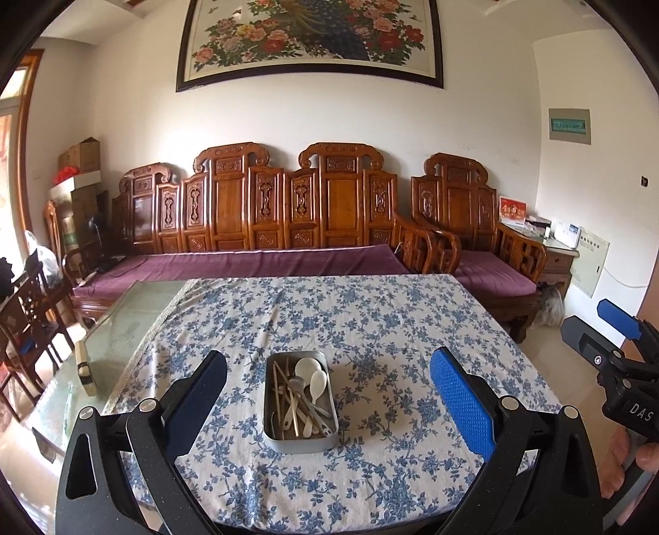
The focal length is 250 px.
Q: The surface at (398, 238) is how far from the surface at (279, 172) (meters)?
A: 0.820 meters
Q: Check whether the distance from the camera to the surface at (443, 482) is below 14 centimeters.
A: nope
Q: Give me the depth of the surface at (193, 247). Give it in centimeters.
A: 148.4 centimeters
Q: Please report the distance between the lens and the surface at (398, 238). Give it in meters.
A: 1.455 meters
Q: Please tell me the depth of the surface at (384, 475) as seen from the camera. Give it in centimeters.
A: 31.1 centimeters
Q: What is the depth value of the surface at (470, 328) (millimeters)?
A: 650 millimeters
